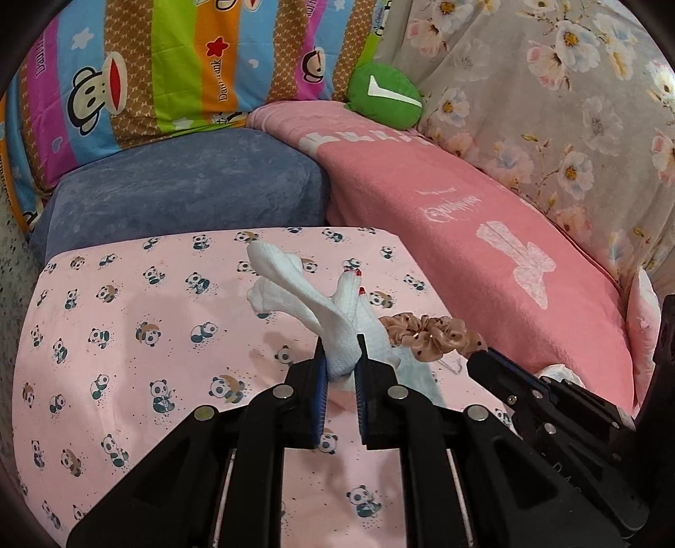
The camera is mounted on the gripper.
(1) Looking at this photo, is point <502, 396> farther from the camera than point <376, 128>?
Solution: nope
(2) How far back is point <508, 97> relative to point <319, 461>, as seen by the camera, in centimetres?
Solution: 45.7 centimeters
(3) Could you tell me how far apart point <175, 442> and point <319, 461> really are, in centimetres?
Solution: 19.3 centimeters
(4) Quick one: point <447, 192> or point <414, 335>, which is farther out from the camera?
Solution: point <447, 192>
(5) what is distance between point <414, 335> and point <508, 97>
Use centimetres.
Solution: 104.7 centimeters
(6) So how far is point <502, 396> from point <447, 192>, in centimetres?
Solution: 58.7 centimeters
